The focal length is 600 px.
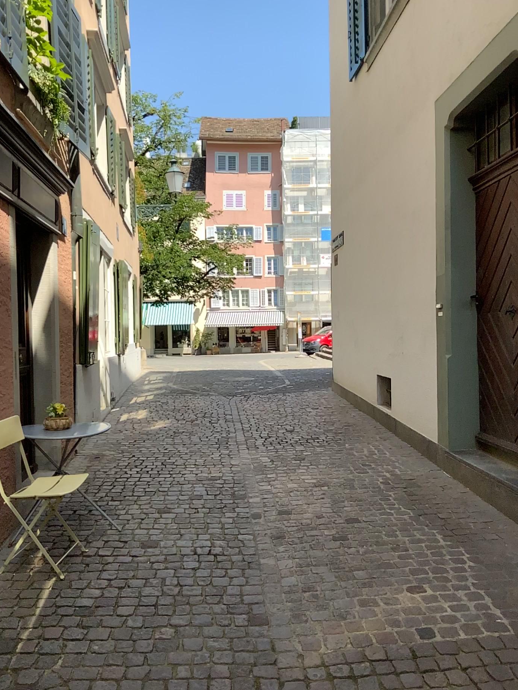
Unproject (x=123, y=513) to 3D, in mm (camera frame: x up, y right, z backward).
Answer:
(-1156, -932, -4130)

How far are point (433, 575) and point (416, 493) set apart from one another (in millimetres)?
1328

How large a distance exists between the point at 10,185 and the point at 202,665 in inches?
118

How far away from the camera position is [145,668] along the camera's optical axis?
241 cm

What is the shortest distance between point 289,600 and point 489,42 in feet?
12.5

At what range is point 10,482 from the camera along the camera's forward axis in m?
3.50

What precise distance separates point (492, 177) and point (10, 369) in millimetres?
3820

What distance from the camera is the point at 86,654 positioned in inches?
98.3

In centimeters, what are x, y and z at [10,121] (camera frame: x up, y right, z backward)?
(139, -154, -373)

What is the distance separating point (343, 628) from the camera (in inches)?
106

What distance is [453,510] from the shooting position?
13.4 feet

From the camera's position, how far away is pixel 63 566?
3.27m

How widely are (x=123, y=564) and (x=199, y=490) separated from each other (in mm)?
1378

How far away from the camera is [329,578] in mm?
3176

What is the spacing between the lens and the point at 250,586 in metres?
3.11

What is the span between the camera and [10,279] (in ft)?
12.5

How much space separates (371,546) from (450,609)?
2.54 ft

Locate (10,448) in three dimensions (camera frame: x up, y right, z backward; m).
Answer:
(-0.60, -1.44, -3.49)
